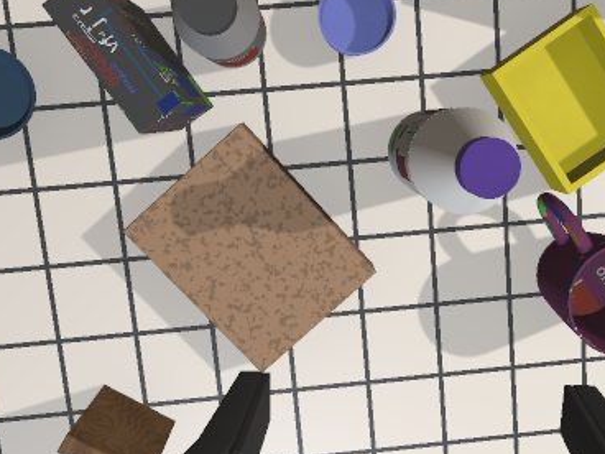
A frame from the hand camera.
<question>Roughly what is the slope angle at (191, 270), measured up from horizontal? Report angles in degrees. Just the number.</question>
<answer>0</answer>
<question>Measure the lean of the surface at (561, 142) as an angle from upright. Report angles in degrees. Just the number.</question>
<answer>90</answer>
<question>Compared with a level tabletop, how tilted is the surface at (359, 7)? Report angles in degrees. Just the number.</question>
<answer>0</answer>
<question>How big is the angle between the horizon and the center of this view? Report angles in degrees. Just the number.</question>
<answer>81</answer>
